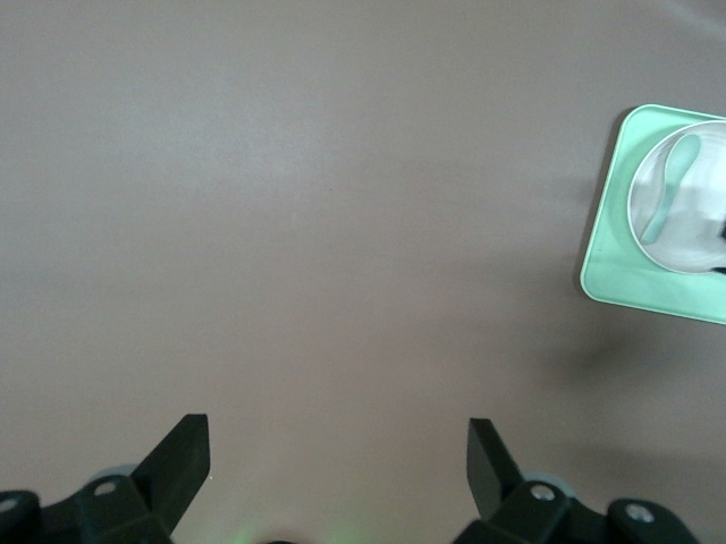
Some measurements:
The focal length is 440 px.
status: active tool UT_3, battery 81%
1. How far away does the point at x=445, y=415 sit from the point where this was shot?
65.5 cm.
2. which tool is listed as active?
The active tool is UT_3.
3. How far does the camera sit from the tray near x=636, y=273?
60.7 cm.
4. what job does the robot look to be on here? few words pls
Probably handling tableware
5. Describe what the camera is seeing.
A mostly bare grey surface with a mint green tray at the right edge holding a white round dish and a light green spoon, and two black gripper fingers at the bottom.
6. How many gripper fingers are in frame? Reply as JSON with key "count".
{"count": 2}
